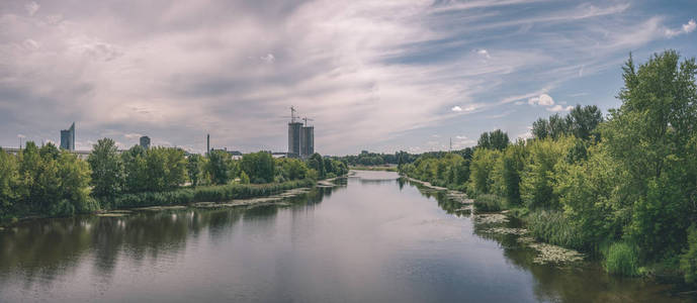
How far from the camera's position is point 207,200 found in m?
52.1

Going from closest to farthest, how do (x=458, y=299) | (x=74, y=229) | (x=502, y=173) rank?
1. (x=458, y=299)
2. (x=74, y=229)
3. (x=502, y=173)

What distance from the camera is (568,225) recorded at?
2367 centimetres

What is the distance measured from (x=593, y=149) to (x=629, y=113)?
6.68 metres

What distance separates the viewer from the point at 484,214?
38594 millimetres

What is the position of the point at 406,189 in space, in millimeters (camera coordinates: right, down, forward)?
(11625, 7648, 78000)

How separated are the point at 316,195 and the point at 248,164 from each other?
48.9ft

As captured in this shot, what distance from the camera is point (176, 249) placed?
24875 mm

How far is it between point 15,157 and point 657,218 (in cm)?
5018

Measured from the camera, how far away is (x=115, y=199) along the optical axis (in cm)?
4400

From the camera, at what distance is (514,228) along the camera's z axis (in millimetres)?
30203

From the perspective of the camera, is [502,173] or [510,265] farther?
[502,173]

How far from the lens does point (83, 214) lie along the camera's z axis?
129 feet

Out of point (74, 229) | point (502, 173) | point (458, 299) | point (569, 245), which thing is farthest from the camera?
point (502, 173)

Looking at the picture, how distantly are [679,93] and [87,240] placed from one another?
36.2 meters

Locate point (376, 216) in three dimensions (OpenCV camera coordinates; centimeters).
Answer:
(291, 671, 3978)

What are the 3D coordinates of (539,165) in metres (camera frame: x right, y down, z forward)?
(15.69, 1.12, 31.75)

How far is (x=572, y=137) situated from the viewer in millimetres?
33781

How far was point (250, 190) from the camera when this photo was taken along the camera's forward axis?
194 ft

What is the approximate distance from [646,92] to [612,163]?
12.2 feet

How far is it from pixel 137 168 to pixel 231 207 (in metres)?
13.2

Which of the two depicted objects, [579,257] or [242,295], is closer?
[242,295]
